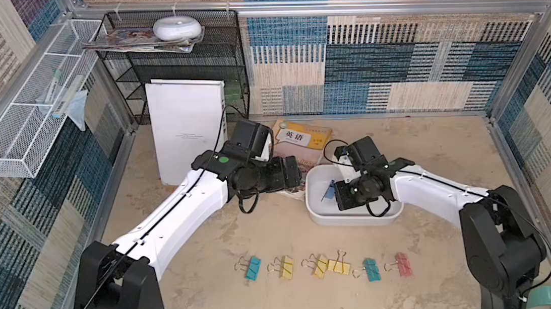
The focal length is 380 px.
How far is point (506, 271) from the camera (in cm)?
52.0
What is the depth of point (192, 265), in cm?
92.4
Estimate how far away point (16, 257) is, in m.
0.772
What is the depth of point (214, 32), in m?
1.036
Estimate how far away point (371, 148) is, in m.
0.800
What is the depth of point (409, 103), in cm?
125.0
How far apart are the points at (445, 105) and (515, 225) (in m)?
0.784
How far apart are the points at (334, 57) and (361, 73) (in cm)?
10.9
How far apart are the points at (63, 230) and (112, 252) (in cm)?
58.1
